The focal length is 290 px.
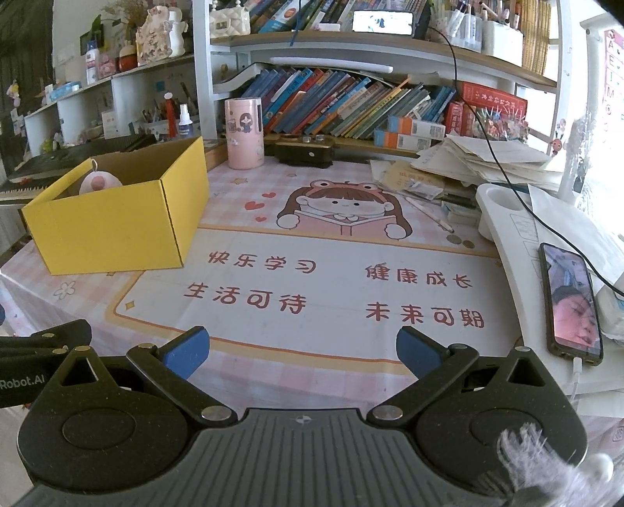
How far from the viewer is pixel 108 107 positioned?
102.4 cm

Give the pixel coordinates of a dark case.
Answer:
(304, 150)

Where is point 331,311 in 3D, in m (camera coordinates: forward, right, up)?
(0.295, 0.032, -0.053)

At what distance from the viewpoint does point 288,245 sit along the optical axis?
39.0 centimetres

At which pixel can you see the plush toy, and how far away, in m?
(100, 182), 0.331 m

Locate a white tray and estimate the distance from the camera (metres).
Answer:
(507, 211), 0.348 metres

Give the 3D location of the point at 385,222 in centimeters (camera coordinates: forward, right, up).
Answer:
(44.5, 13.5, 5.8)

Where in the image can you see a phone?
[571, 300]

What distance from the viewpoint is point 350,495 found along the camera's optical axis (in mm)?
35

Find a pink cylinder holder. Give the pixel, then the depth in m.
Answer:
(245,133), 0.593 m

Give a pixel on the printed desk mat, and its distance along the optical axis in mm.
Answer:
[332, 281], 333 mm

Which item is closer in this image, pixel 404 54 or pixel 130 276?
pixel 130 276

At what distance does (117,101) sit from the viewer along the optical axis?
0.777 meters

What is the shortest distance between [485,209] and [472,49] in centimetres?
44.3

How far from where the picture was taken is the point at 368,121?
2.317ft

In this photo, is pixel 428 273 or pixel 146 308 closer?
pixel 146 308

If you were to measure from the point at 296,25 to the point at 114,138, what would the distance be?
28.68 inches

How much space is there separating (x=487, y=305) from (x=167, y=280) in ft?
1.278

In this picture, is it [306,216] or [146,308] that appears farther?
[306,216]

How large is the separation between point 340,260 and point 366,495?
0.335m

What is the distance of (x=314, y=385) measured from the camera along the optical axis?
22.6 centimetres

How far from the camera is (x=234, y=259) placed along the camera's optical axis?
365 millimetres

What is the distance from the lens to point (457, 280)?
1.083ft
